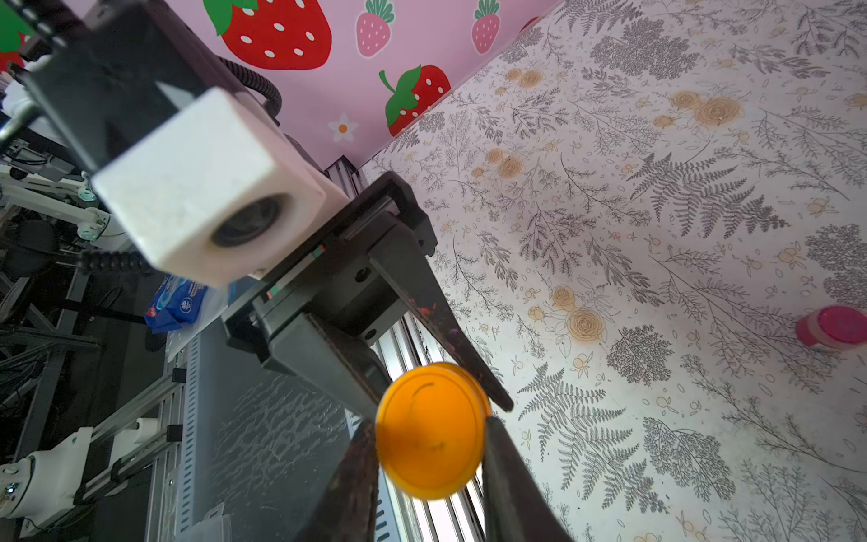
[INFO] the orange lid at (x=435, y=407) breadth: 1.2 inches
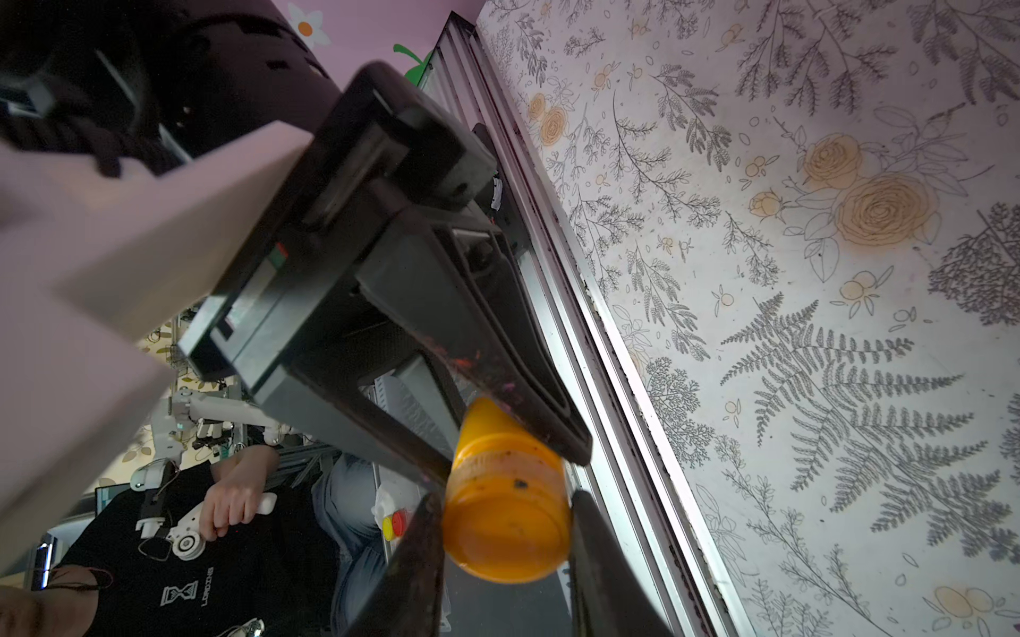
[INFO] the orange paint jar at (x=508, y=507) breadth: 1.1 inches
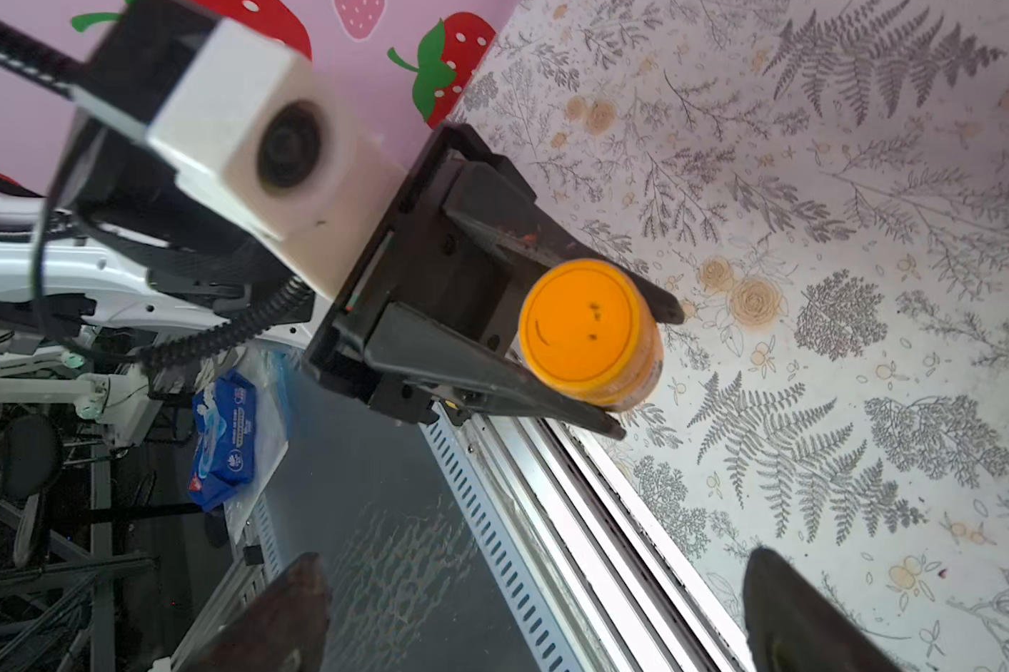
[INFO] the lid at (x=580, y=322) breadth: 1.2 inches
